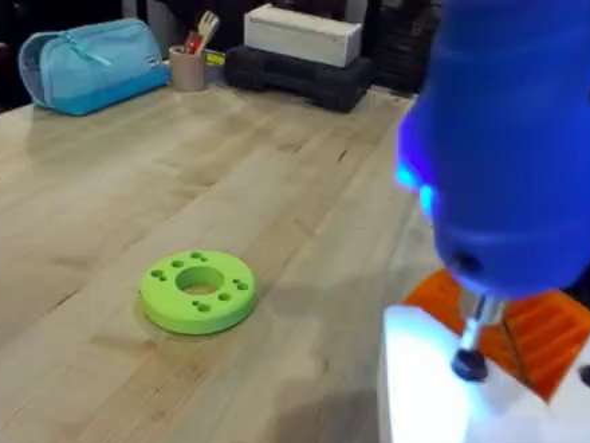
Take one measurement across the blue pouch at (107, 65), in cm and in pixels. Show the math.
Physical size ≈ 18.8 cm
Endpoints: (23, 80), (162, 57)
Size in pixels = √((162 − 23)² + (80 − 57)²) = 141 px
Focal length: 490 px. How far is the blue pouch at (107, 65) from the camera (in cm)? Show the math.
Distance from the camera = focal length × physical size ÷ size in pixels = 490 × 18.8 ÷ 141 = 65.3 cm
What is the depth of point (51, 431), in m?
0.29
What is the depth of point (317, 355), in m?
0.37
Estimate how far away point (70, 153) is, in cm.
56.1
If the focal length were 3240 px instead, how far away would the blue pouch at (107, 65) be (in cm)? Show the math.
Distance from the camera = focal length × physical size ÷ size in pixels = 3240 × 18.8 ÷ 141 = 432.0 cm
